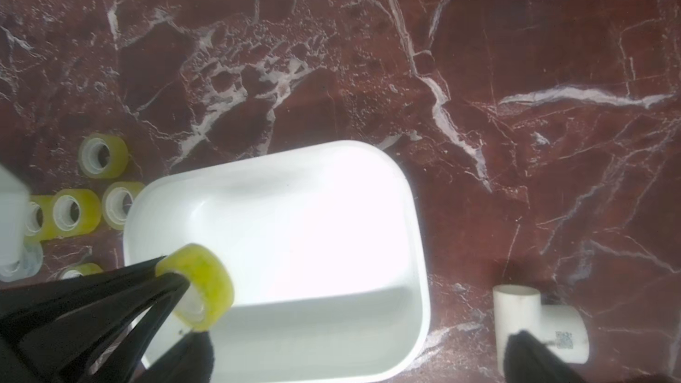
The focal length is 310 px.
How far forward is the yellow tape roll at (208, 298), measured from the fingertips along where the gripper points?
(A) 0.11 m
(B) 0.07 m
B
can u tell if the yellow tape roll at (208, 298) is left or right of gripper
(A) right
(B) left
B
